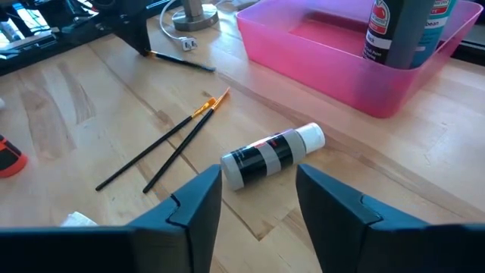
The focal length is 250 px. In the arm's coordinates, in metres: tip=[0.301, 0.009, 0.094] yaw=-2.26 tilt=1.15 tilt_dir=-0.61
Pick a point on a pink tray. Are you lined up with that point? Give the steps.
Pink tray: at (318, 61)
Where the gripper would land if lowered vertically: (281, 259)
Offset right in the picture: about 0.068 m
Offset up in the picture: about 0.196 m
Picture right, in the arm's axes = (cos(yaw), sin(yaw)) = (cos(-2.26), sin(-2.26)) = (-0.636, -0.772)
Picture up, in the arm's axes = (-sin(yaw), cos(yaw)) = (0.772, -0.636)
Move = offset right * picture right + offset up * picture up = 0.068 * (-0.636, -0.772) + 0.196 * (0.772, -0.636) = (0.108, -0.177) m
Goal = tip + move = (0.301, 0.009) + (0.108, -0.177) = (0.409, -0.168) m
Distance to move = sqrt(0.108^2 + (-0.177)^2) = 0.207 m
Lined up (within 0.02 m)? 0.207 >= 0.02, so no
